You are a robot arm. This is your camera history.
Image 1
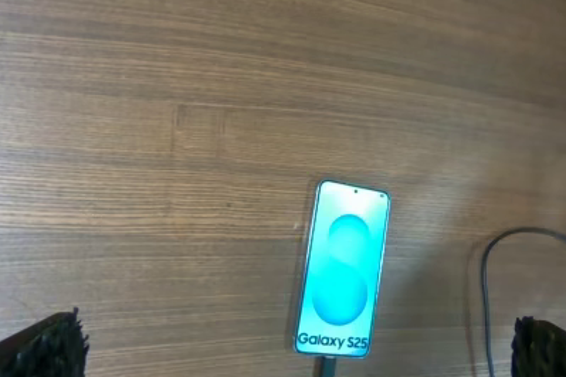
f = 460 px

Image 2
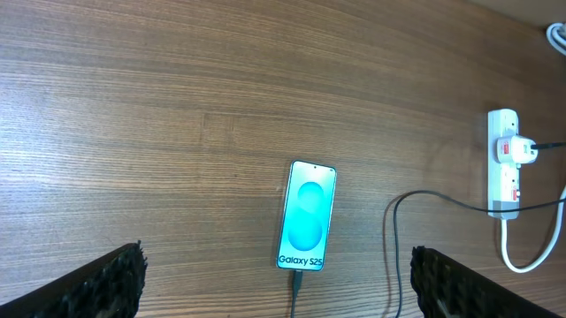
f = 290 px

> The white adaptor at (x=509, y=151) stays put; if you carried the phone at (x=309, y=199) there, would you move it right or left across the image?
right
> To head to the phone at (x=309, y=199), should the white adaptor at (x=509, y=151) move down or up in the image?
down
